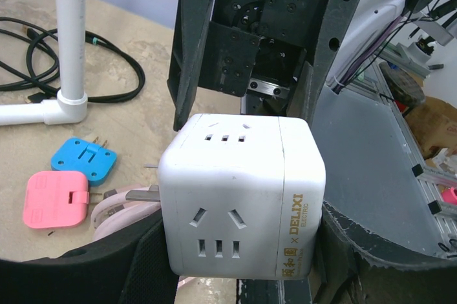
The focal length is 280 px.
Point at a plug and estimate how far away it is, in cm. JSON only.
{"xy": [84, 157], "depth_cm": 36.0}
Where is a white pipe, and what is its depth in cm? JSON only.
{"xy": [65, 110], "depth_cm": 36.8}
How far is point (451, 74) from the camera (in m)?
2.73
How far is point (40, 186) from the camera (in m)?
0.31
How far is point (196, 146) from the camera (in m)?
0.10
